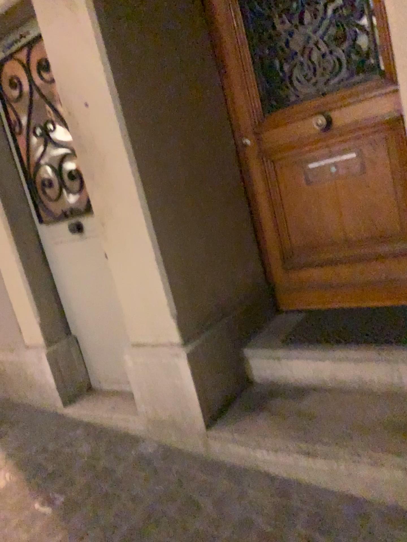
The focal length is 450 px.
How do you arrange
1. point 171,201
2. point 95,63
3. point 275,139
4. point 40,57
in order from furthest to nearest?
point 275,139 > point 40,57 > point 171,201 > point 95,63

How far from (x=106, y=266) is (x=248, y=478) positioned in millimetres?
1074

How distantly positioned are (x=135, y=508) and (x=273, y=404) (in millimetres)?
677

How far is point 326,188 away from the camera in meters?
2.12

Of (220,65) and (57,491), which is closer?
(57,491)

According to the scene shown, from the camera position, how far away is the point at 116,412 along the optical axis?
224cm

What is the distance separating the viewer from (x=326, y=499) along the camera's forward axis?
60.4 inches

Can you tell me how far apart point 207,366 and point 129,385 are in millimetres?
488

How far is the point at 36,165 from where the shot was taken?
7.23 feet

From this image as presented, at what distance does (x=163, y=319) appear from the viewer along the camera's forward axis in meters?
1.81

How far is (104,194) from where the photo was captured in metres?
1.80

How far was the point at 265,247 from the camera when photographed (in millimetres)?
2377

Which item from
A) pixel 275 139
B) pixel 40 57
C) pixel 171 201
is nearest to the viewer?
pixel 171 201

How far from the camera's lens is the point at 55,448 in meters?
2.14

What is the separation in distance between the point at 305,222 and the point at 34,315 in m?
1.45

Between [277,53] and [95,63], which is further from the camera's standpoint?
[277,53]

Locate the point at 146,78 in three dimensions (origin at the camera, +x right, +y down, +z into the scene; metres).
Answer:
(-0.22, -0.73, 1.77)

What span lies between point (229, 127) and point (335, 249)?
802 millimetres

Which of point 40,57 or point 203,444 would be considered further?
point 40,57

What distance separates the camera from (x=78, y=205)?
82.8 inches

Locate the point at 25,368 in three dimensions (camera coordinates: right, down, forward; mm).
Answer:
(-972, 568, 2494)

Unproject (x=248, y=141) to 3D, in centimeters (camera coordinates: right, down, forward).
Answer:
(23, -62, 227)

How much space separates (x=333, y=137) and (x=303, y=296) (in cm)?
79
